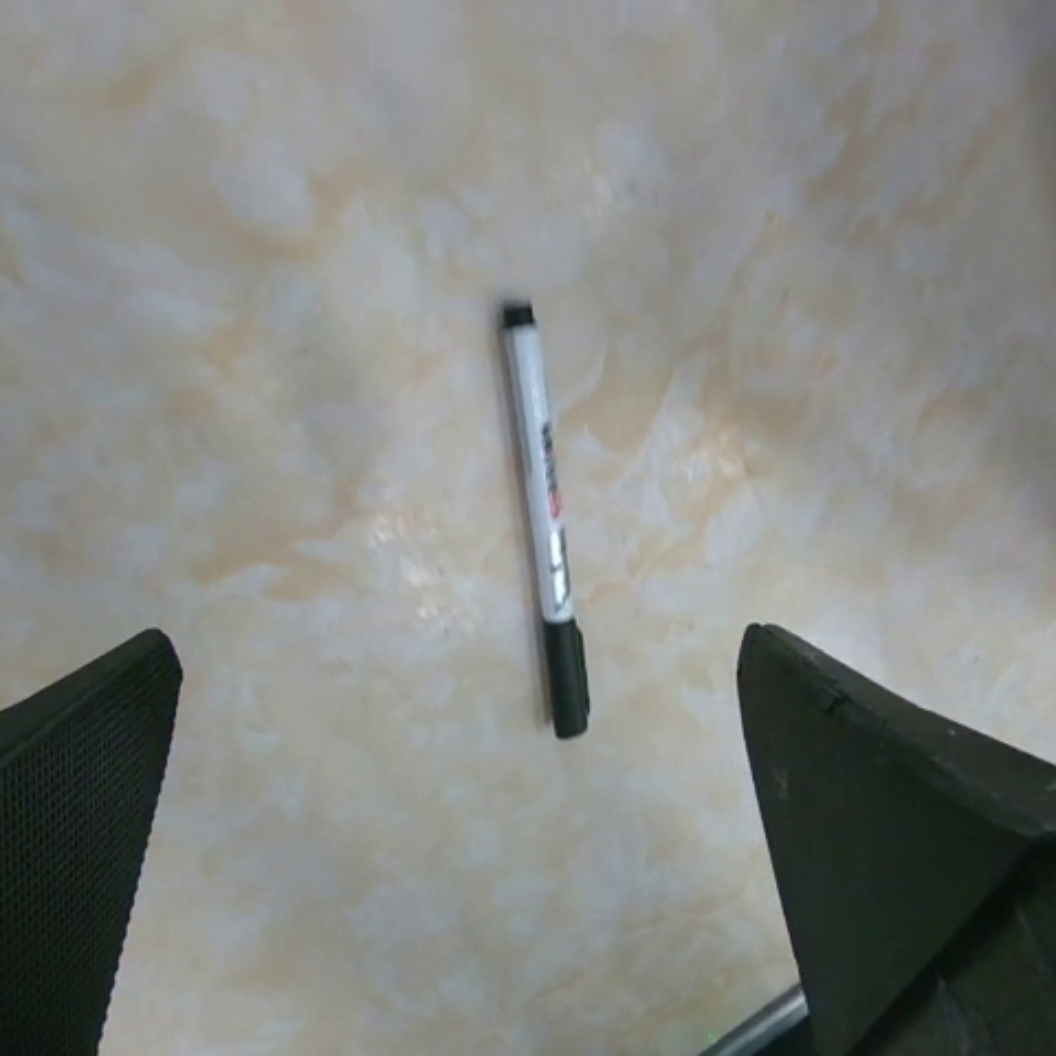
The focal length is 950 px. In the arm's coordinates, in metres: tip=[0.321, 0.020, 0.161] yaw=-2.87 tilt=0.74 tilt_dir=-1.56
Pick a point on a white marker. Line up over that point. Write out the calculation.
White marker: pixel (564, 658)
Going straight down, the gripper lands at: (350, 518)
Error right in the image ≈ 0.069 m
Error up in the image ≈ -0.049 m
Image right, in the arm's axes = (cos(yaw), sin(yaw)) = (cos(-2.87), sin(-2.87)) = (-0.963, -0.268)
Image up, in the arm's axes = (-sin(yaw), cos(yaw)) = (0.268, -0.963)
Move = error right × image right + error up × image up = 0.069 × (-0.963, -0.268) + (-0.049) × (0.268, -0.963) = (-0.080, 0.029) m
Target = tip + move = (0.321, 0.020) + (-0.080, 0.029) = (0.241, 0.049) m
Length of the move = √((-0.080)² + 0.029²) = 0.085 m
Lined up before the move (within 0.02 m)? 0.085 ≥ 0.02, so no
